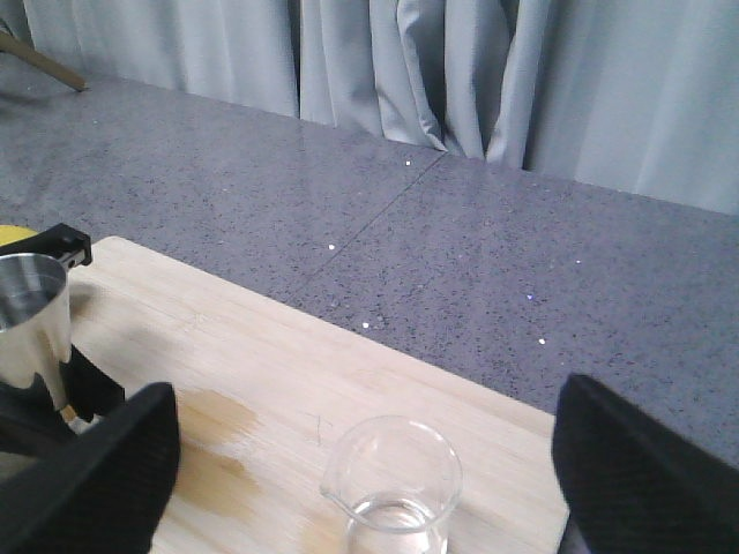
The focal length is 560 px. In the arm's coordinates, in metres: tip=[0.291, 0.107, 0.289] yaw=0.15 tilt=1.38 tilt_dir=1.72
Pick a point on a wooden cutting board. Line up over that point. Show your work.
Wooden cutting board: at (273, 381)
Spot straight below the gripper: below the image
Error right in the image ≈ -0.060 m
Error up in the image ≈ 0.161 m
Image right, in the arm's axes = (cos(yaw), sin(yaw)) = (cos(0.15), sin(0.15)) = (0.989, 0.149)
Image up, in the arm's axes = (-sin(yaw), cos(yaw)) = (-0.149, 0.989)
Move = error right * image right + error up * image up = -0.060 * (0.989, 0.149) + 0.161 * (-0.149, 0.989) = (-0.083, 0.150) m
New position = tip + move = (0.291, 0.107) + (-0.083, 0.150) = (0.208, 0.257) m
Length of the move = sqrt((-0.083)^2 + 0.150^2) = 0.171 m
Already lined up (within 0.02 m)? 0.171 >= 0.02, so no
